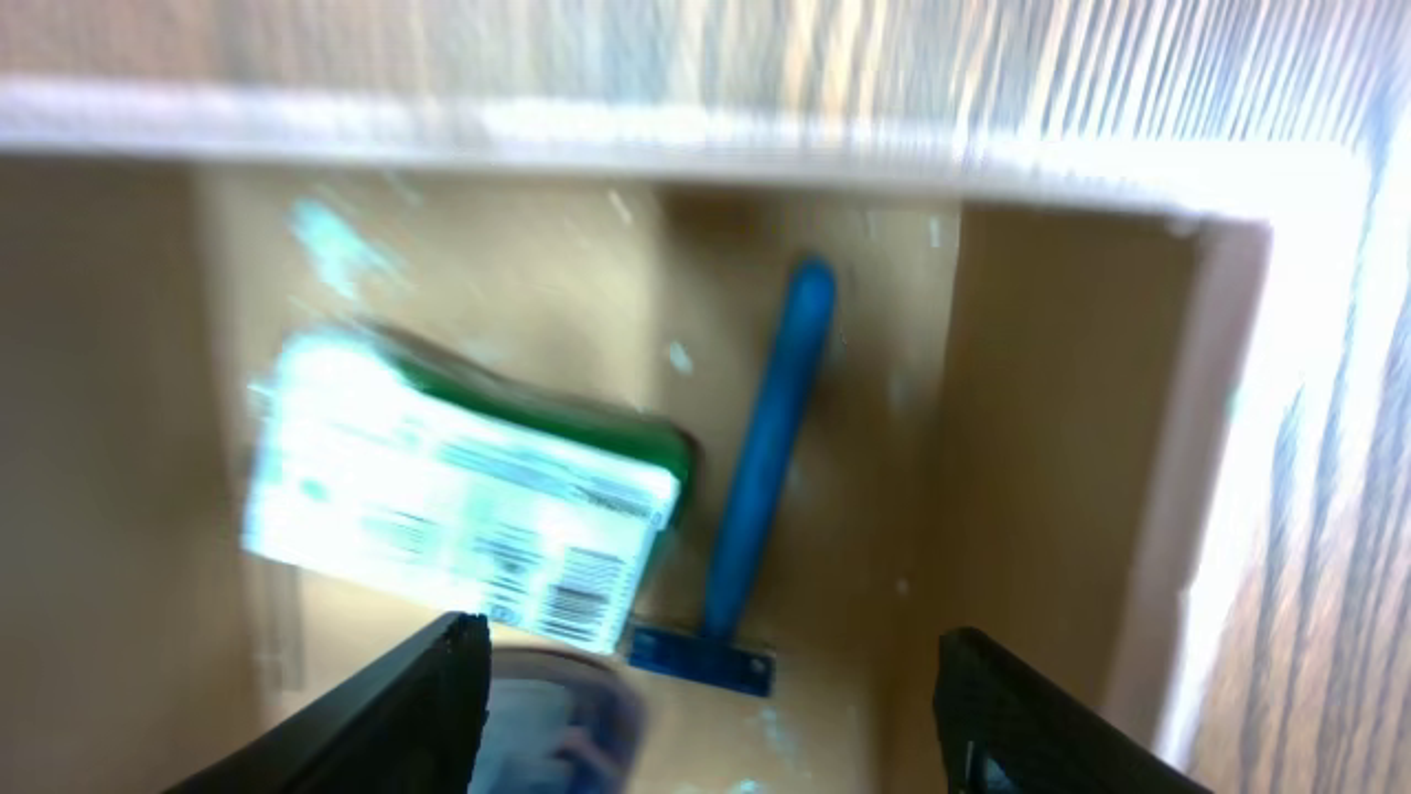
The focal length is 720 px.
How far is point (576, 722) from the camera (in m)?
0.178
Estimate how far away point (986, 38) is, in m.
0.157
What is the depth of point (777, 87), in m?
0.161
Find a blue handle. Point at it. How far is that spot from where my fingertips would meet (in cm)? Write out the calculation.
Where the fingertips would meet: at (700, 652), depth ≈ 9.5 cm
Blue handle: at (801, 338), depth ≈ 17.0 cm
Ahead = object depth − fingertip depth = 17.0 − 9.5 = 7.5 cm
Right of the fingertips ≈ 2.3 cm
Down from the fingertips ≈ -4.8 cm
Straight-line distance = √(ahead² + right² + down²) = √(7.5² + 2.3² + (-4.8)²) = 9.2 cm
